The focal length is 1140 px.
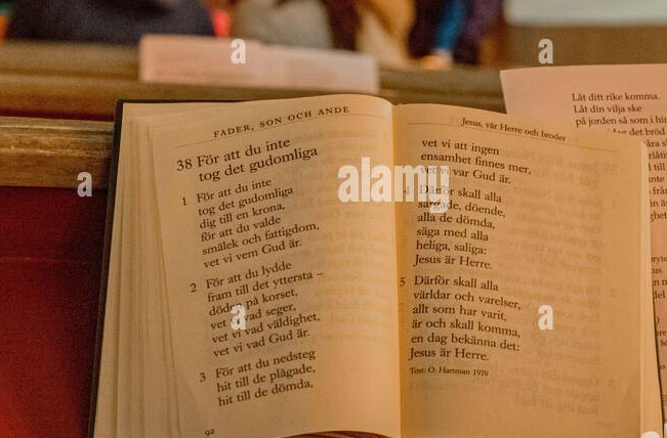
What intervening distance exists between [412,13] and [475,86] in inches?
192

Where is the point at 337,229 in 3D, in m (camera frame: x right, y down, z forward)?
(0.00, 0.01, 0.83)

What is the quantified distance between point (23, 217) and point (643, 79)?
1.81 ft

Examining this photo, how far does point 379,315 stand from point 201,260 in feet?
0.45

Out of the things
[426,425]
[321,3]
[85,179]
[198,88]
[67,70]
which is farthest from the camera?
[321,3]

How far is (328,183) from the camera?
84 centimetres

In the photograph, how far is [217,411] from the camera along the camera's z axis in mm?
817

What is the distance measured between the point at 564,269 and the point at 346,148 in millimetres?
190

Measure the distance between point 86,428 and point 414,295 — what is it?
0.27m

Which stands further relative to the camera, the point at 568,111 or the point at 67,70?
the point at 67,70

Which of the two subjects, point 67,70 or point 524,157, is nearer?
point 524,157

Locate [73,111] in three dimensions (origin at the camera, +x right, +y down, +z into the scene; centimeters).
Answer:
(-30, -12, 133)

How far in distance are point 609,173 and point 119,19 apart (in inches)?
100

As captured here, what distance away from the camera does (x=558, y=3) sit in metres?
5.98

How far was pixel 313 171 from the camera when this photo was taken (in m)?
0.85

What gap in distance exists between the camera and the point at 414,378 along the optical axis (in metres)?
0.82

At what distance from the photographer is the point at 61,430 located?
86cm

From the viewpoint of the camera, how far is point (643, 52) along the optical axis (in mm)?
5358

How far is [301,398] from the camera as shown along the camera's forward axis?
797mm

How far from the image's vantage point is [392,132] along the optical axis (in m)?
0.88

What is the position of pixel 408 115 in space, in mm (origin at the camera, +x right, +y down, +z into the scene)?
(58, -81, 886)

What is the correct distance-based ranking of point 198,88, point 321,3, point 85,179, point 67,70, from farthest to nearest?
point 321,3
point 67,70
point 198,88
point 85,179
